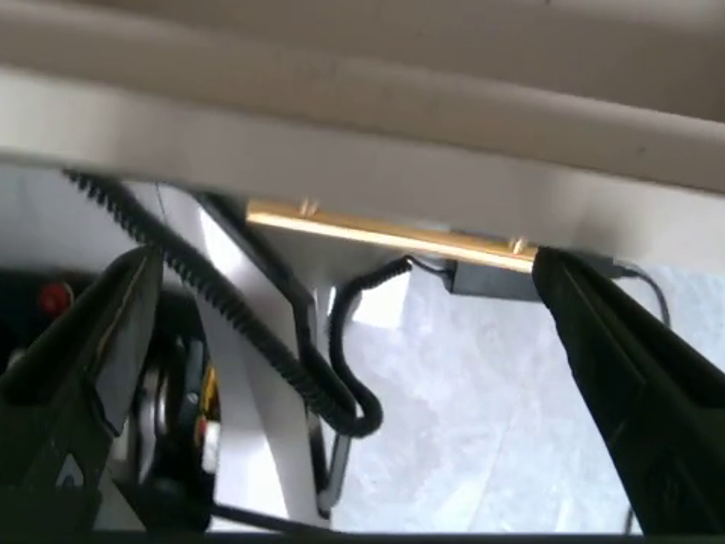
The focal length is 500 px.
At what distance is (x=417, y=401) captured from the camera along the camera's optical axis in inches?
31.05

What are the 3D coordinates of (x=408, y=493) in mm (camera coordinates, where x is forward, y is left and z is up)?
(852, -77, -378)

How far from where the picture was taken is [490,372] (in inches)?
30.61

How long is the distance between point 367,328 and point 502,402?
0.815 ft

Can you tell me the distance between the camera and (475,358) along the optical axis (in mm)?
770

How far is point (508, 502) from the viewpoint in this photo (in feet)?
2.86

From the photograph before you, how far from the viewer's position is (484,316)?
29.36 inches

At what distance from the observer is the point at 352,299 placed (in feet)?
2.38

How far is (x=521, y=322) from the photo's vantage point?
75.4cm

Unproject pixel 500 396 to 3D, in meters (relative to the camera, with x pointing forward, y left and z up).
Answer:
(0.793, -0.213, -0.194)

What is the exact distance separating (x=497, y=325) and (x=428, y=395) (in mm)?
153

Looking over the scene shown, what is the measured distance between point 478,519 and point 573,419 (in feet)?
0.81

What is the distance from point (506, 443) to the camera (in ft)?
2.70
